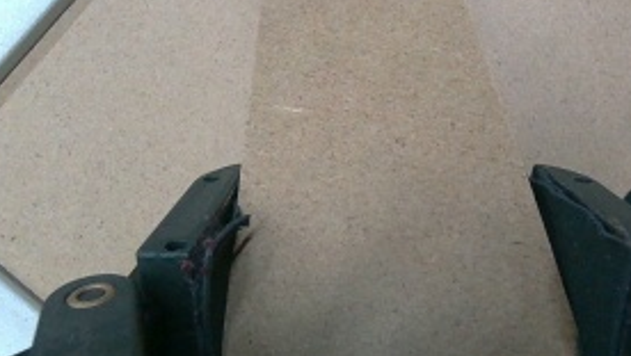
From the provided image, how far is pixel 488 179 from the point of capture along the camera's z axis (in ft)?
0.265

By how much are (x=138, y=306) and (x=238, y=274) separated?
16 mm

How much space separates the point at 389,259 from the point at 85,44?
0.146 meters

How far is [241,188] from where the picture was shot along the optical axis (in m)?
0.082

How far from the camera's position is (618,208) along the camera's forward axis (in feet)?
0.236

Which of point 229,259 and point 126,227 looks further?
point 126,227

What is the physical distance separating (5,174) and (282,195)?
125 mm

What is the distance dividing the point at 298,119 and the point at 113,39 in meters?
0.113

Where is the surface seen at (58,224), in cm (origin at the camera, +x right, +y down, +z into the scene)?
(-7.7, 1.4, 15.2)

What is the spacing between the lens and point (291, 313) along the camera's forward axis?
72 millimetres

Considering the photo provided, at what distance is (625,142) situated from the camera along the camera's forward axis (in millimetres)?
133

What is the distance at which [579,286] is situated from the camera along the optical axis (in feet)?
0.233

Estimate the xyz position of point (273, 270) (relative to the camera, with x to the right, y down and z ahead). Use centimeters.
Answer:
(-0.6, 1.4, 7.5)

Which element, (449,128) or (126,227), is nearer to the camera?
(449,128)

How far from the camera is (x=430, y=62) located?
0.095 metres

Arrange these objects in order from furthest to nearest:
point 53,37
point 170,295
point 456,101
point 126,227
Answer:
1. point 53,37
2. point 126,227
3. point 456,101
4. point 170,295

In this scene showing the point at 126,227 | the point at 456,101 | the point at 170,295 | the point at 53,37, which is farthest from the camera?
the point at 53,37

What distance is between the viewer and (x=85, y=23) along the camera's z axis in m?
0.176

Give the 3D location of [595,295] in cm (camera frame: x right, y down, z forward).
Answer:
(4.0, 1.7, 6.8)

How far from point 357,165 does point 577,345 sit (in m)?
0.043

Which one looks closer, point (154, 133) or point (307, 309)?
point (307, 309)

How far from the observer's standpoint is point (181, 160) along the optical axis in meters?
0.141
